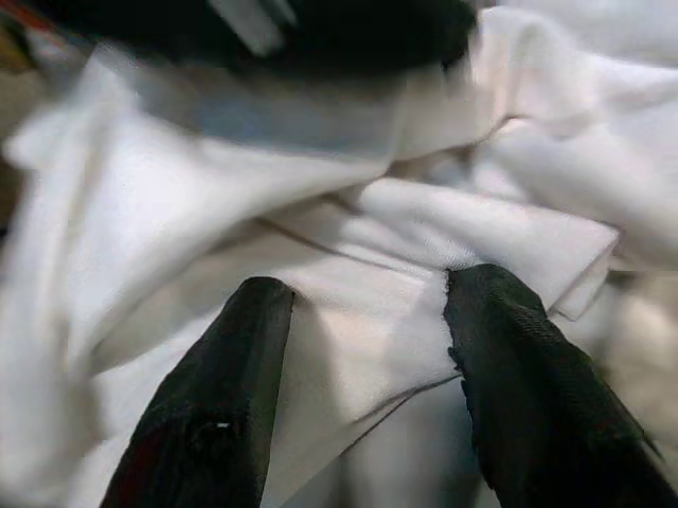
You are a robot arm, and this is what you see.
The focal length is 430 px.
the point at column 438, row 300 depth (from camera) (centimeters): 10.0
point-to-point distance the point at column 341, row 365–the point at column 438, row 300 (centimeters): 2.7
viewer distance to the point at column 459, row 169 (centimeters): 10.5
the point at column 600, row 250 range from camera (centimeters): 9.2
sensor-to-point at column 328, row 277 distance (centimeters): 10.7
